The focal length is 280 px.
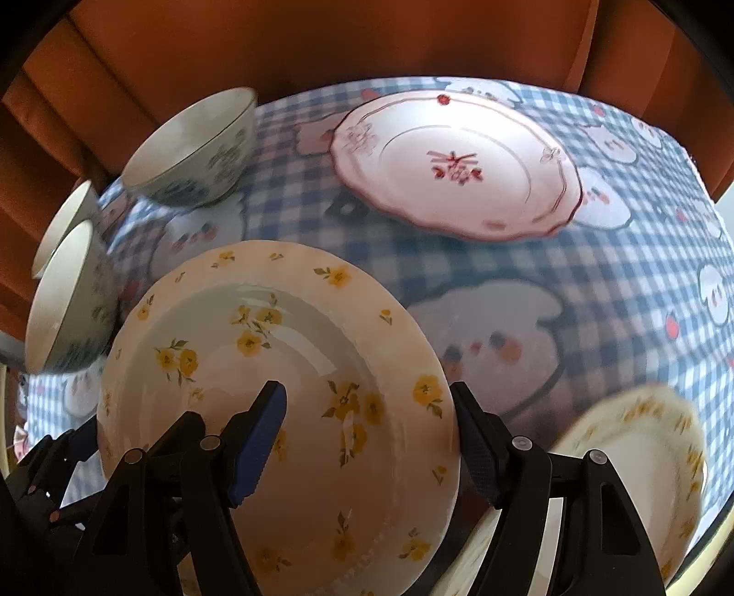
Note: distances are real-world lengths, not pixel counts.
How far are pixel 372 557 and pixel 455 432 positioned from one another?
0.059 meters

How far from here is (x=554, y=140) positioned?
15.2 centimetres

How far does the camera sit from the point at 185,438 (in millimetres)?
107

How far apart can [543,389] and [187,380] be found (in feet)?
0.641

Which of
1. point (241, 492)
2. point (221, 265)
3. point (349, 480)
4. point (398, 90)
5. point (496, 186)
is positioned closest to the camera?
point (241, 492)

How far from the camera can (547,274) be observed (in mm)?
148

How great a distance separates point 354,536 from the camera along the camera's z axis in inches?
3.44

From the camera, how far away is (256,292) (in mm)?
129

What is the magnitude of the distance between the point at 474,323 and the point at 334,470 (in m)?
0.101

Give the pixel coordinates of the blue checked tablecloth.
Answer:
[619, 293]

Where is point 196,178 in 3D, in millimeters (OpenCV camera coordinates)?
(-110, -89, 145)

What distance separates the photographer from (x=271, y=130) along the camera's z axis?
238 mm

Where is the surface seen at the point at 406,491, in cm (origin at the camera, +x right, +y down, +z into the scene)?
(1.5, 6.3, 8.6)

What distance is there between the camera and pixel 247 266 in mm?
130

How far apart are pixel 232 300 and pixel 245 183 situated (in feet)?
0.437

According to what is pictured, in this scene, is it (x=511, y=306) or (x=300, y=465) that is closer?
(x=300, y=465)

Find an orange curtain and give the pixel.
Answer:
[367,41]

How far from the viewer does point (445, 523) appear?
78 millimetres

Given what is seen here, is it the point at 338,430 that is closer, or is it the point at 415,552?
the point at 415,552
